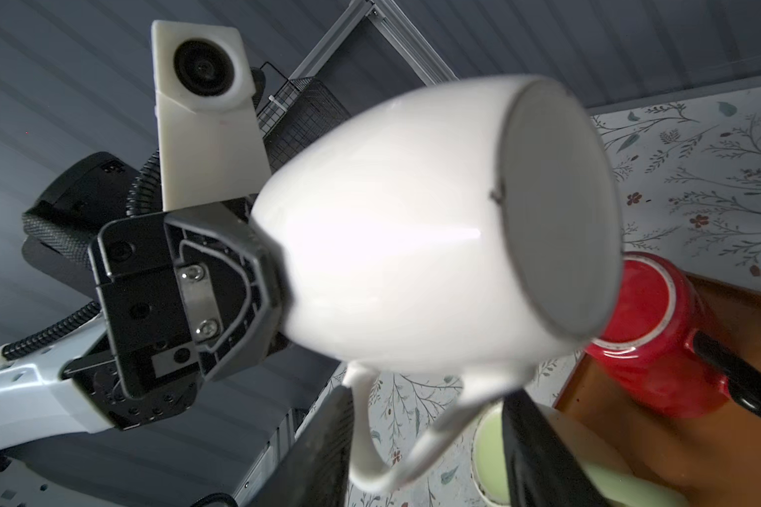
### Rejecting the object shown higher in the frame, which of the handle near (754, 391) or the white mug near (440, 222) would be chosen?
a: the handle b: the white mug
a: the handle

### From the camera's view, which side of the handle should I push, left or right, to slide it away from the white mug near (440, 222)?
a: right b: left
b: left

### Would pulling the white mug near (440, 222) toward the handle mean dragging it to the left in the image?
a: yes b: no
b: no

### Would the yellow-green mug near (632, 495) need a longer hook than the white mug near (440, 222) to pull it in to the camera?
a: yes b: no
a: yes

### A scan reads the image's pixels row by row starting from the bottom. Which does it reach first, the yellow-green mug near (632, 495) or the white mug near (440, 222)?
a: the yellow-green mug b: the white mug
a: the yellow-green mug

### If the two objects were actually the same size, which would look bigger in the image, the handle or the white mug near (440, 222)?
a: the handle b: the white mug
b: the white mug

